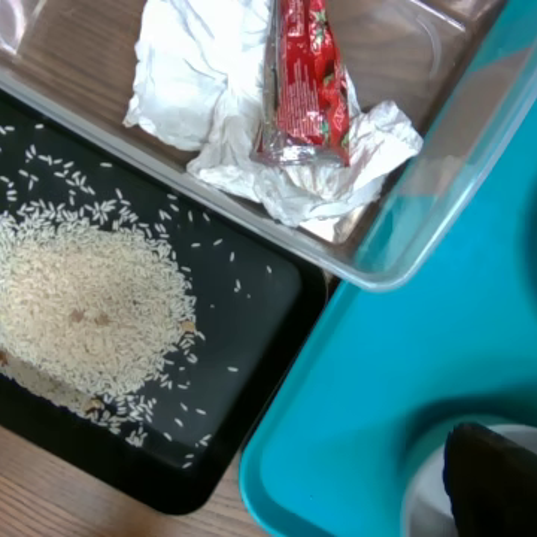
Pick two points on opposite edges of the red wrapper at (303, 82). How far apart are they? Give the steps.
True span ≈ 4.3 cm
Endpoints: (266, 82), (345, 82)
Span in pixels = 345 − 266 = 79 px
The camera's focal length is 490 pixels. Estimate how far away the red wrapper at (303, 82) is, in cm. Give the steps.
Depth = focal length × true span ÷ span in pixels = 490 × 4.3 ÷ 79 = 26.7 cm
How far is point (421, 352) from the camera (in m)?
0.32
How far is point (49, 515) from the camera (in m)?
0.35
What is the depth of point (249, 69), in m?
0.28
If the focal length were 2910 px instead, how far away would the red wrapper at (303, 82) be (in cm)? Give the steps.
Depth = focal length × true span ÷ span in pixels = 2910 × 4.3 ÷ 79 = 158.4 cm
